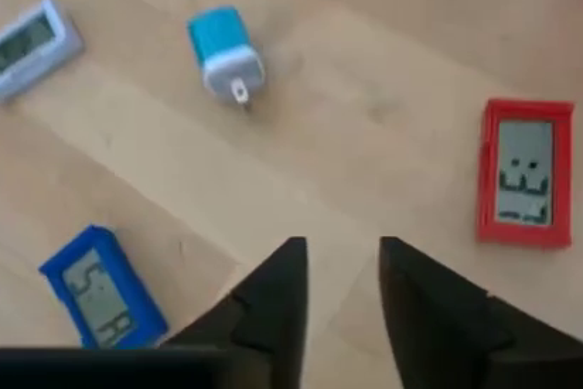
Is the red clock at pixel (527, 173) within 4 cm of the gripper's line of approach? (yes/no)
no
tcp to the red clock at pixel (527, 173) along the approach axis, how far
roughly 3.4 in
